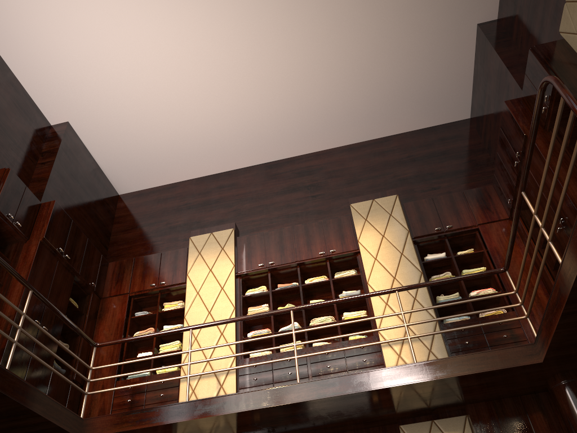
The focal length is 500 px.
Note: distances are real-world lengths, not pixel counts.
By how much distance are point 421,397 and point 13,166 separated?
5.05 meters

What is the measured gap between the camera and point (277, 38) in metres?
6.11

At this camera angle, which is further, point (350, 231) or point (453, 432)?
point (350, 231)

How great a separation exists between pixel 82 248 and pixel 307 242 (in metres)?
2.68

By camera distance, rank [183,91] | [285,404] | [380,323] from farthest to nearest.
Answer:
[183,91] → [380,323] → [285,404]

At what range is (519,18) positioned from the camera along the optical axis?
5.53 m

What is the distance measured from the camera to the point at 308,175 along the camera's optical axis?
7236 mm

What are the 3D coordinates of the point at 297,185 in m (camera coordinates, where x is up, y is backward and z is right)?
(0.45, -7.16, 0.13)

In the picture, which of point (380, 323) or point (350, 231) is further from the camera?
point (350, 231)

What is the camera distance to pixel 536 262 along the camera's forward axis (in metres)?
5.13

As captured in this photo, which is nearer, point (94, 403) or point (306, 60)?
point (94, 403)

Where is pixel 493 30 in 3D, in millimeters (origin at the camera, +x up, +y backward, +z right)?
(2244, -6021, 2468)

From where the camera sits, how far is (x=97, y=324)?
5.93 metres

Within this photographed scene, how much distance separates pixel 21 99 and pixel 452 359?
576 centimetres

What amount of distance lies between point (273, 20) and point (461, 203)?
3117 mm

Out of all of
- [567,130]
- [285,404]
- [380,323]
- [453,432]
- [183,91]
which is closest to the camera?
[567,130]

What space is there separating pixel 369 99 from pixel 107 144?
12.3 feet

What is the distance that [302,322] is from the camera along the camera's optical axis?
5722mm

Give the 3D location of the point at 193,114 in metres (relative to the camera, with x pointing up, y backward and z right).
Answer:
(1.40, -6.84, -1.30)

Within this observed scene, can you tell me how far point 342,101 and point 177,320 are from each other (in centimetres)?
363

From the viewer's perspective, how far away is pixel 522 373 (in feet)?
12.9

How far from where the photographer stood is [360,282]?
5820mm

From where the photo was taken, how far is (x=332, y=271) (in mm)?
6061
